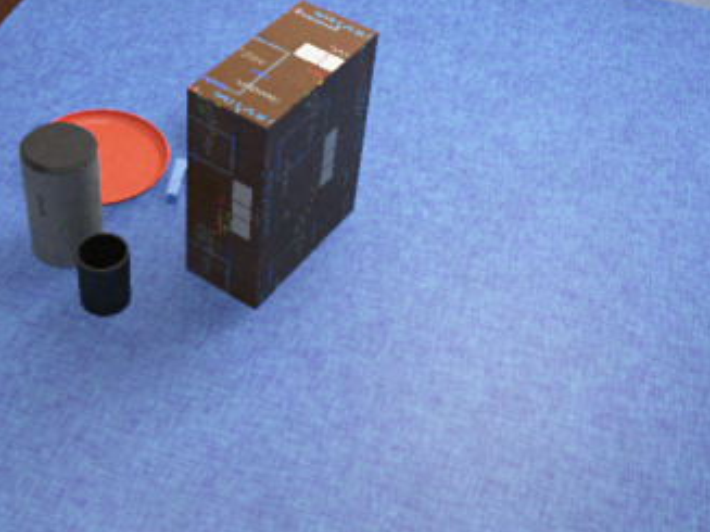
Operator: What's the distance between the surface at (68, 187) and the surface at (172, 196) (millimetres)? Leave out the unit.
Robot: 149
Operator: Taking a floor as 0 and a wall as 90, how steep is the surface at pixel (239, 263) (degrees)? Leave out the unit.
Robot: 90
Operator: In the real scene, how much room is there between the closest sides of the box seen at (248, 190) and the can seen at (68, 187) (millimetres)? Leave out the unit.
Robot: 79
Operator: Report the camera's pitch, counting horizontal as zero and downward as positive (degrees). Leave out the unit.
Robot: 47
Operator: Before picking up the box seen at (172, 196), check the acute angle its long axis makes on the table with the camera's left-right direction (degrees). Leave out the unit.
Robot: 85
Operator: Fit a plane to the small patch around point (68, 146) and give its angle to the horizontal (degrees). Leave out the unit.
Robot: 0
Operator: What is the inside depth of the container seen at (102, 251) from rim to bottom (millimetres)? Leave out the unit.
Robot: 56
